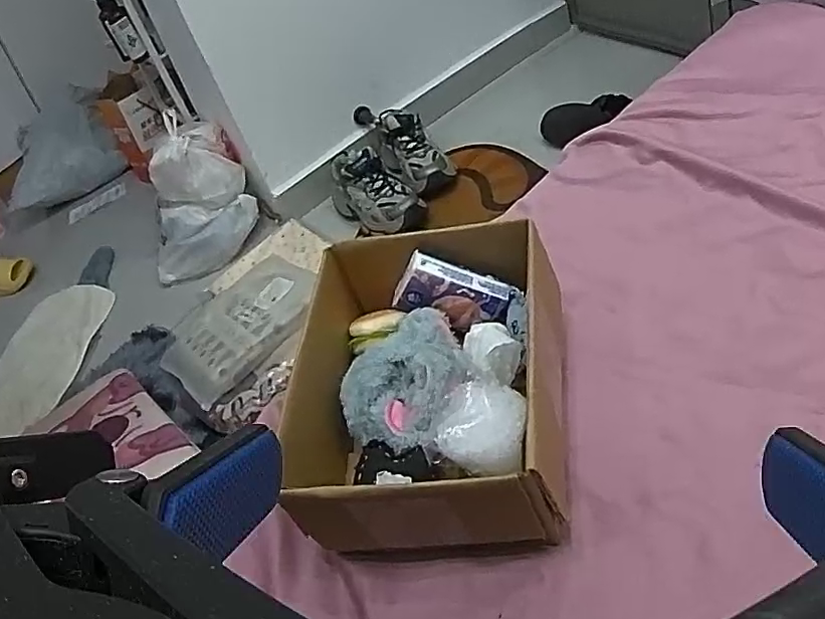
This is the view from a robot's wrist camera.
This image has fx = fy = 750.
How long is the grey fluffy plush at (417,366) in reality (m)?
0.095
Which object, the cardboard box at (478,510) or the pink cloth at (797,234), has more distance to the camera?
pink cloth
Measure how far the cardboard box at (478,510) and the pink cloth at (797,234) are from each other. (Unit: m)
0.325
